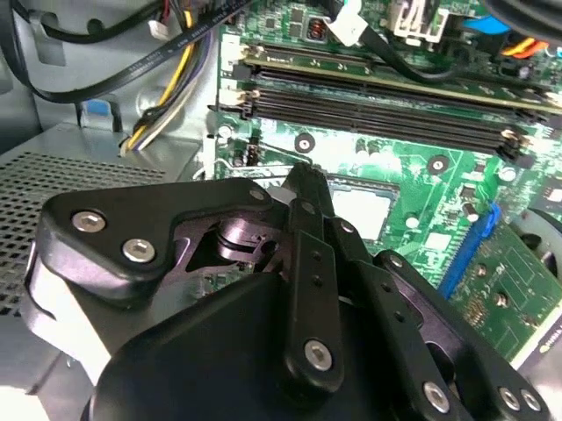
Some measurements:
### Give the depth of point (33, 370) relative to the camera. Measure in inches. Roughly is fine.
3 inches, roughly.

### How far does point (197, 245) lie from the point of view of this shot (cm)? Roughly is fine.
The depth is 10 centimetres.

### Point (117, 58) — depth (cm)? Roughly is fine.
Roughly 18 centimetres from the viewpoint.

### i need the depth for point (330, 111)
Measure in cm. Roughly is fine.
It's about 18 centimetres away.

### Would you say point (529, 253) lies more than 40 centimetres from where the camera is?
No

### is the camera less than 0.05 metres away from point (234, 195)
No

